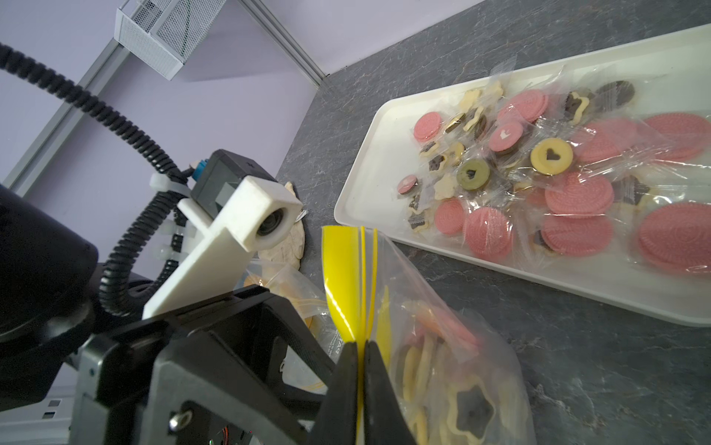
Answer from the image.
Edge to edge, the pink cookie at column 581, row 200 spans 3 cm.
